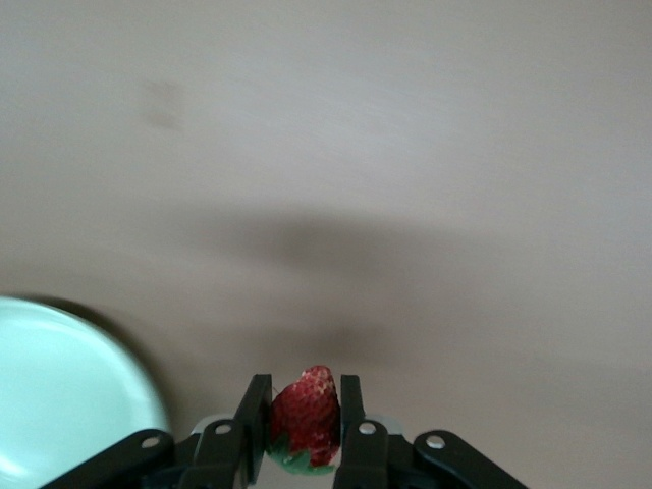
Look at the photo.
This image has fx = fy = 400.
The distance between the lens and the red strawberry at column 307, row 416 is 0.142 metres.
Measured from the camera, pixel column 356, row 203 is 0.262 metres away.
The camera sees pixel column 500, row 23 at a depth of 0.242 metres.
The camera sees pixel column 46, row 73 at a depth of 0.251 metres.
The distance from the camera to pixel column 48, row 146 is 0.259 metres.
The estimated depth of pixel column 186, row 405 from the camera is 0.289 metres.
